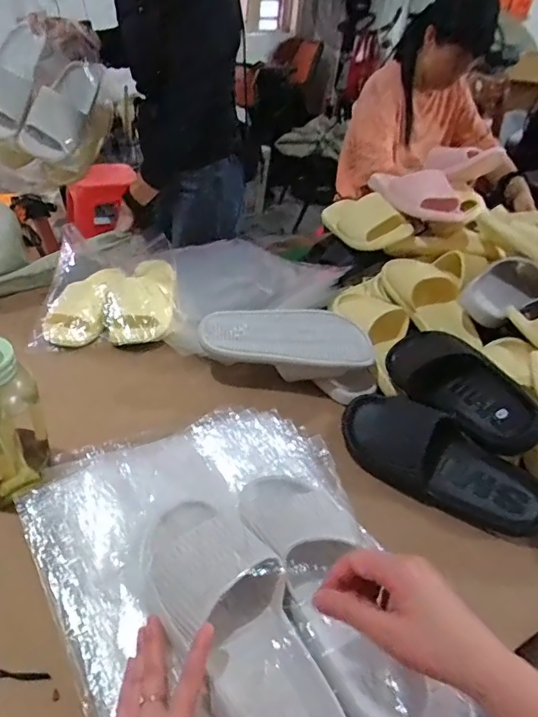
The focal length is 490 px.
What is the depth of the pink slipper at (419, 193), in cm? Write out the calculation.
Opposite edges: (373, 191), (477, 195)
Physical span parallel to the image plane: about 21.2 cm
Span in the image = sqrt((477 - 373)^2 + (195 - 191)^2) = 104 px
Distance from the camera = focal length * physical span / span in the image = 490 * 21.2 / 104 = 99.9 cm
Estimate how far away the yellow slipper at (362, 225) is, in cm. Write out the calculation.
Opposite edges: (322, 222), (411, 223)
Physical span parallel to the image plane: about 18.8 cm
Span in the image = sqrt((411 - 322)^2 + (223 - 222)^2) = 89 px
Distance from the camera = focal length * physical span / span in the image = 490 * 18.8 / 89 = 103.5 cm
